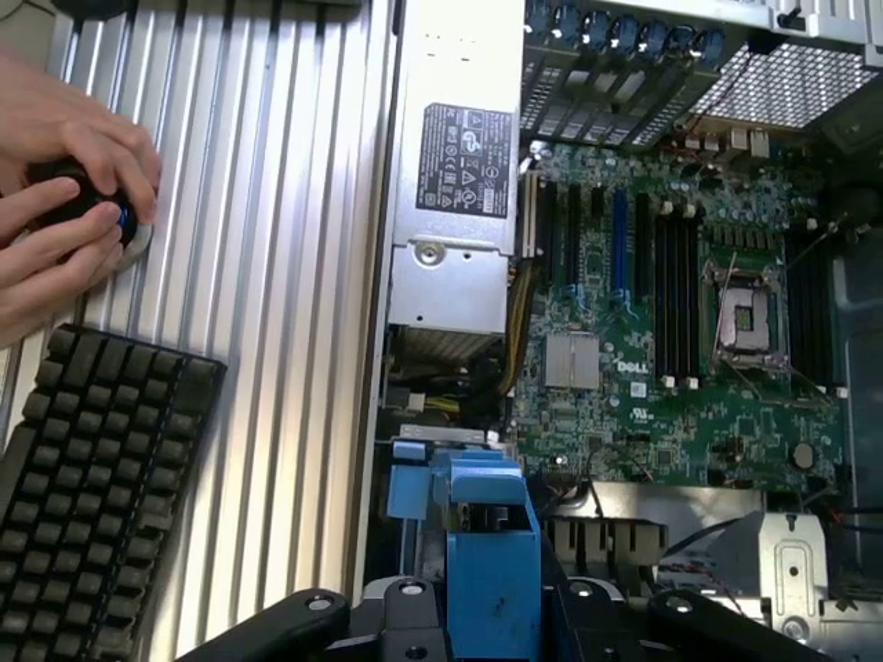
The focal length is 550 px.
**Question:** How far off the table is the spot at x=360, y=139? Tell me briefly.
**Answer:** The spot at x=360, y=139 is 0.0 centimetres above the table.

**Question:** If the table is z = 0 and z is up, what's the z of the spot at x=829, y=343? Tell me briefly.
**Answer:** Relative to the table, the height of the spot at x=829, y=343 is 2.3 centimetres.

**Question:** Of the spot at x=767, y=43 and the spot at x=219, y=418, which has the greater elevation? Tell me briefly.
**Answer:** The one that's higher is the spot at x=767, y=43.

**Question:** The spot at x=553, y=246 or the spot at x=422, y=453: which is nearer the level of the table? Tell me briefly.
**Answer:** The one that's lower is the spot at x=553, y=246.

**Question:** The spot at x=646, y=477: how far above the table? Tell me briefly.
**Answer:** The spot at x=646, y=477 is 3.0 centimetres above the table.

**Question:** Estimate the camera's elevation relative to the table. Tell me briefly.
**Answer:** The camera is 44.5 centimetres above the table.

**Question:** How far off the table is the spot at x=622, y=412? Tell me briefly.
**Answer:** Measured up from the table, the spot at x=622, y=412 is at 2.2 centimetres.

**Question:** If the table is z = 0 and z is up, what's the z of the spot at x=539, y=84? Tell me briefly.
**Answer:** Relative to the table, the height of the spot at x=539, y=84 is 9.2 centimetres.

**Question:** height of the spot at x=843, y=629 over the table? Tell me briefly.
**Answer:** Measured up from the table, the spot at x=843, y=629 is at 10.0 centimetres.

